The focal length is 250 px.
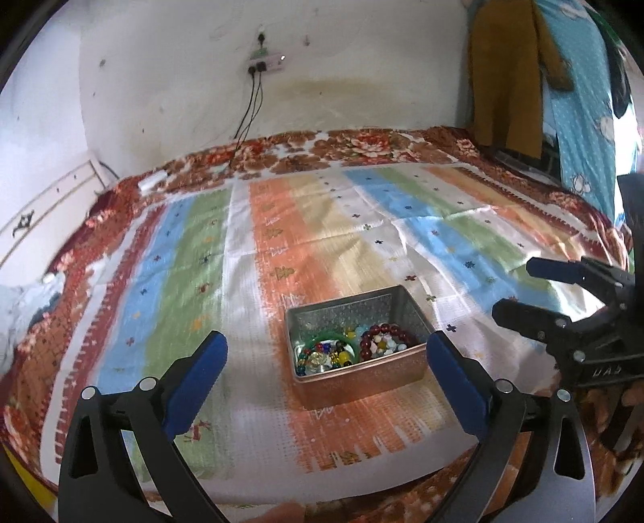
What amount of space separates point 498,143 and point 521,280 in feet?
3.391

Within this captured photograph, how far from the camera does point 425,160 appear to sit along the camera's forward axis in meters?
0.976

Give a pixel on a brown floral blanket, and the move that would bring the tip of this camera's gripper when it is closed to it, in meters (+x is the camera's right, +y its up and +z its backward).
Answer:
(362, 145), offset (0.161, 0.573, -0.873)

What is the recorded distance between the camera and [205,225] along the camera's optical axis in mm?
557

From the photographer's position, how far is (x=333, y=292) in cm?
36.8

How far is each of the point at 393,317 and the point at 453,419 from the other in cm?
14.8

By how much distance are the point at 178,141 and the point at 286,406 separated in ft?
3.904

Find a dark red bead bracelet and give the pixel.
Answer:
[386,332]

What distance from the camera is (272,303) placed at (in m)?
0.354

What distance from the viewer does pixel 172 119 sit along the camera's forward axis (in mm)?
830

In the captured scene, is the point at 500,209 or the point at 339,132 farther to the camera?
the point at 339,132

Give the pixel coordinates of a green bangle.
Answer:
(327, 336)

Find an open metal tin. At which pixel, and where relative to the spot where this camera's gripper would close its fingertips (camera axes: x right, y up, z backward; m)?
(362, 376), offset (0.033, -0.064, -0.074)

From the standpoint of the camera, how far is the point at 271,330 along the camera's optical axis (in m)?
0.314

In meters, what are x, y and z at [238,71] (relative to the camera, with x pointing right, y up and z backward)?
(-0.380, 0.845, -0.781)

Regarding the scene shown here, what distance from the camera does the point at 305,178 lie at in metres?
0.766

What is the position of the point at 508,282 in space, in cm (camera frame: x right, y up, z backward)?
(32.5, -2.9, -35.4)

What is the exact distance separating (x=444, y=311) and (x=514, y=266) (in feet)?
0.752

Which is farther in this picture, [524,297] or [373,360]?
[524,297]

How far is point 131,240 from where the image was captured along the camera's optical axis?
0.525 meters
